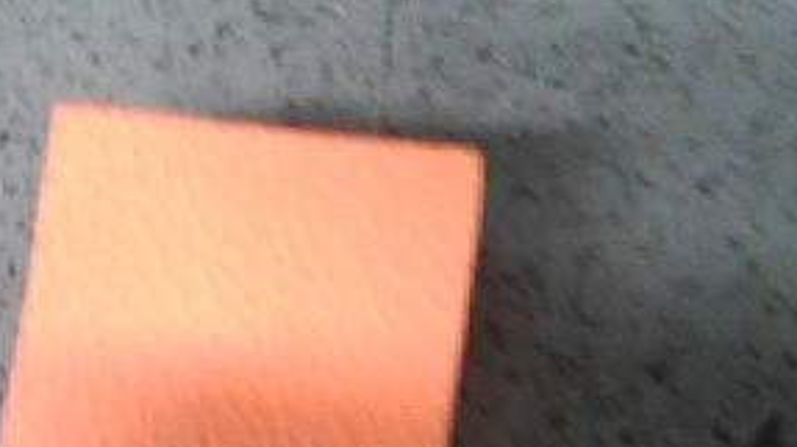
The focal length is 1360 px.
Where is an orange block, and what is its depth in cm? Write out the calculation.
Pixel: (234, 376)
Edges: (24, 330), (456, 384)
Apparent size = sqrt((456 - 24)^2 + (384 - 330)^2) = 435 px
Real size: about 5.8 cm
Depth = focal length * real size / apparent size = 1360 * 5.8 / 435 = 18.1 cm
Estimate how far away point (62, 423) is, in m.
0.18
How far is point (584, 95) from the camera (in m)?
0.25
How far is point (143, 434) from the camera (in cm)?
18.0
